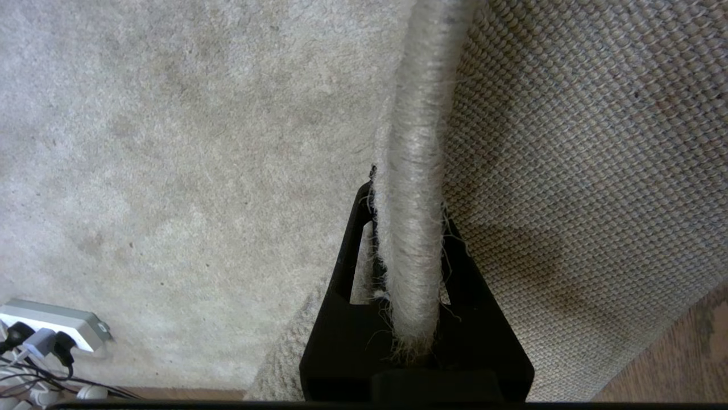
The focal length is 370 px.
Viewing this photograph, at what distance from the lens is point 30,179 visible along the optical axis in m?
0.382

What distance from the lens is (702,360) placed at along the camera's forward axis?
29.4 centimetres

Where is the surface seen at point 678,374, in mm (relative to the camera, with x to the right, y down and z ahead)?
(255, 136, 306)

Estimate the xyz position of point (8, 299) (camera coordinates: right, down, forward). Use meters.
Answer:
(-0.565, 0.139, 0.572)

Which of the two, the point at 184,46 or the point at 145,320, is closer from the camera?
the point at 184,46

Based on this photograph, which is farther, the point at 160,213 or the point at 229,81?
the point at 160,213

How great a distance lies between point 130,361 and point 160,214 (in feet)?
1.202

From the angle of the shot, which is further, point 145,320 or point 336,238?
point 145,320

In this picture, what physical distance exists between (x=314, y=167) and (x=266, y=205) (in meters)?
0.064

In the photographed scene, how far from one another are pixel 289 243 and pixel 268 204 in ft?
0.135

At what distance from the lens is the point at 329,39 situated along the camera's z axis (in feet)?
0.731

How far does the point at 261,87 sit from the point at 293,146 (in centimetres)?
4.5

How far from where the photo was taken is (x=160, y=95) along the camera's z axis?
27.9 centimetres

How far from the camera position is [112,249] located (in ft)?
1.356

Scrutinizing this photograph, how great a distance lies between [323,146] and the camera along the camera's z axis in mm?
264

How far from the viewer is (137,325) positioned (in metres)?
0.500

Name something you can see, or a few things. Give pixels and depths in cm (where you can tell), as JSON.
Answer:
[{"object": "white power strip", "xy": [52, 327], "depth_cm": 53.5}, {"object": "woven underside", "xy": [569, 171]}]

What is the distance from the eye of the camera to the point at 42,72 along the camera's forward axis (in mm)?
298
